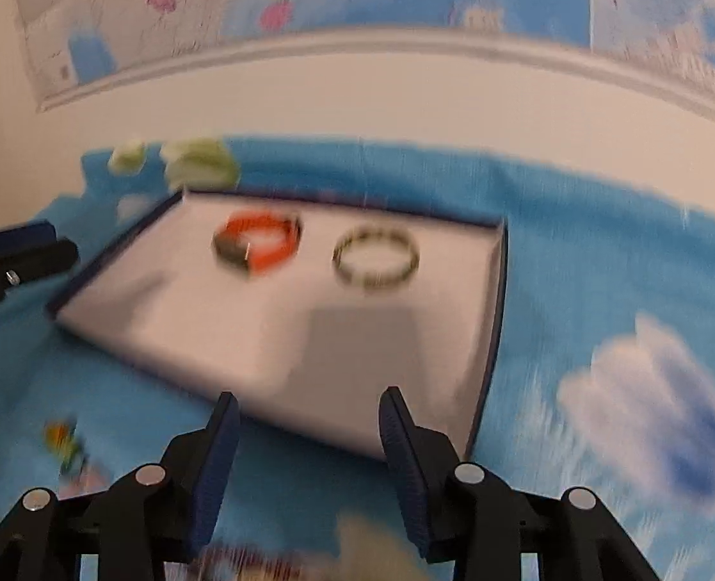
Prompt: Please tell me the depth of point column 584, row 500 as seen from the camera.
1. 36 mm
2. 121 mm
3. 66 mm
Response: 3. 66 mm

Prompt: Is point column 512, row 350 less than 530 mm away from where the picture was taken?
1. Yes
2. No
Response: 1. Yes

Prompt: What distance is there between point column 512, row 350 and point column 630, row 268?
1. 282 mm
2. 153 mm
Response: 2. 153 mm

